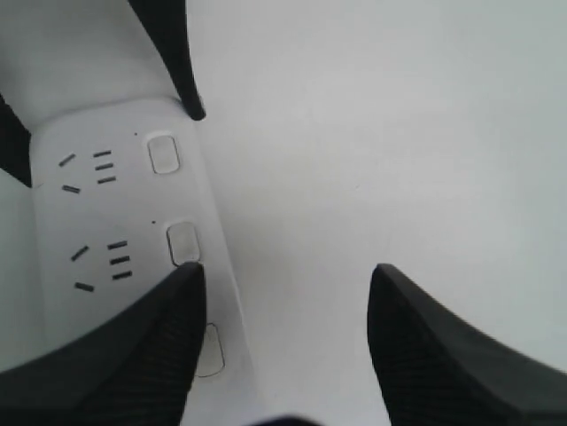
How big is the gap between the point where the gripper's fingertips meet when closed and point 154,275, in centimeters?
7.5

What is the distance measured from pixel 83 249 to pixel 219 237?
0.176 feet

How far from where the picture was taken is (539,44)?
26.1cm

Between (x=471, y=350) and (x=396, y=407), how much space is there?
32 mm

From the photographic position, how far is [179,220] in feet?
0.60

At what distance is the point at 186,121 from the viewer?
0.665 feet

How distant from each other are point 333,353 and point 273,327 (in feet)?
0.10

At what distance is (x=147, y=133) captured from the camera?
0.20 metres

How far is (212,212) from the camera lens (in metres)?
0.20

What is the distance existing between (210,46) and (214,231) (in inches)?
4.44

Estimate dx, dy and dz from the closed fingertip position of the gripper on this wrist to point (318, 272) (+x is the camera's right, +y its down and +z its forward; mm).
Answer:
(15, 4, 85)

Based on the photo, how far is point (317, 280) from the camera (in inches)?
8.04

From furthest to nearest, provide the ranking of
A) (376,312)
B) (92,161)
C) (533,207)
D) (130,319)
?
1. (533,207)
2. (92,161)
3. (376,312)
4. (130,319)

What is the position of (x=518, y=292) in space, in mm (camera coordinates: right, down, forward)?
(112, 47, 210)

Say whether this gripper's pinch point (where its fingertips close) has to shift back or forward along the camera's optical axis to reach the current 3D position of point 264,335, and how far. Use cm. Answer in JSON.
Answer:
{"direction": "forward", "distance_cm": 7.2}

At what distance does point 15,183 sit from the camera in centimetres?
21.0

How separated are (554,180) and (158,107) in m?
0.20

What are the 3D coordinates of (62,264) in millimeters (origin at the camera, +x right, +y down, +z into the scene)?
(-87, 28, 174)

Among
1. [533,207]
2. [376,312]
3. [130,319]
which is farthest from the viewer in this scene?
[533,207]

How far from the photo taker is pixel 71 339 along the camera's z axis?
0.538 ft

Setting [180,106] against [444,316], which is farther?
[180,106]

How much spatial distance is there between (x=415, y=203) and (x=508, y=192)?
0.05 meters

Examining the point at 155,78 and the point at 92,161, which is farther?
the point at 155,78

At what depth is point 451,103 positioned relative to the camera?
243 millimetres

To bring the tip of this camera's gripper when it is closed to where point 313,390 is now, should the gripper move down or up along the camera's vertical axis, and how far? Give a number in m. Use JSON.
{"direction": "down", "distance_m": 0.050}

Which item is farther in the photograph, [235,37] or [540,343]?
[235,37]

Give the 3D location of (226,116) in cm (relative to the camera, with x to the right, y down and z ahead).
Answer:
(-2.9, -4.0, 22.9)
